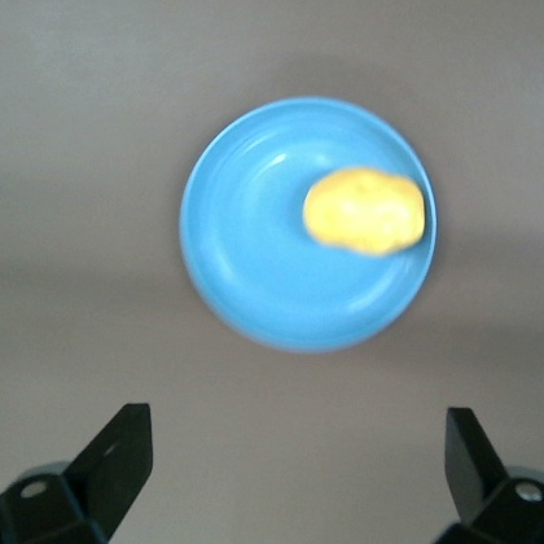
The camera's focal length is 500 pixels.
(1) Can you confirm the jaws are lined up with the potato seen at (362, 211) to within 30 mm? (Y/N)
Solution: N.
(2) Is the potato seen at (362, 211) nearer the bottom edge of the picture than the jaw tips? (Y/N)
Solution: N.
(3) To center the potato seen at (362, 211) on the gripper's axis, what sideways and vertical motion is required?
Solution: Right by 3.1 cm, then up by 5.3 cm.
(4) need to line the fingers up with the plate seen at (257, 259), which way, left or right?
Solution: Left.
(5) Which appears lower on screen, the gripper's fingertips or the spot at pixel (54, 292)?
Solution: The gripper's fingertips.
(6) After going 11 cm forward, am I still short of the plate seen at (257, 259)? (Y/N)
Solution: Y.
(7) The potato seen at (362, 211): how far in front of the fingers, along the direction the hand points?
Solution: 20.2 cm.
